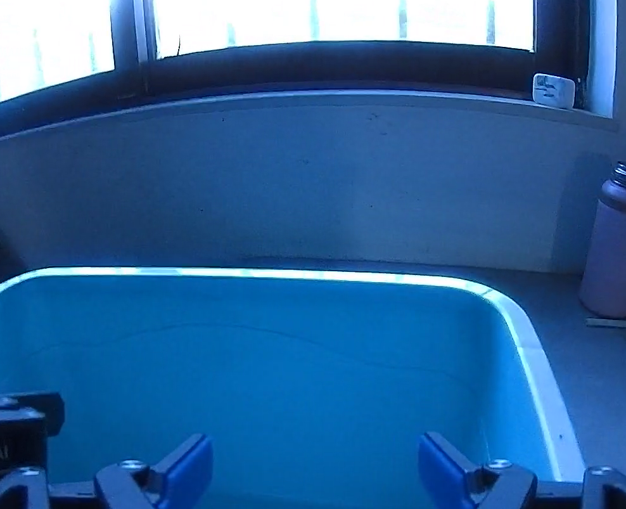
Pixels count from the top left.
(1) Compute the depth of pixel (541, 37) in camera coordinates. (Unit: cm) Just the number.
Solution: 62.2
(2) Has pixel (611, 6) got more than 100 cm of space between it and the camera?
Solution: No.
(3) If you stretched a string from pixel (541, 37) straight to pixel (325, 451), how long would it be? (Unit: cm) Just the number.
Solution: 67.8
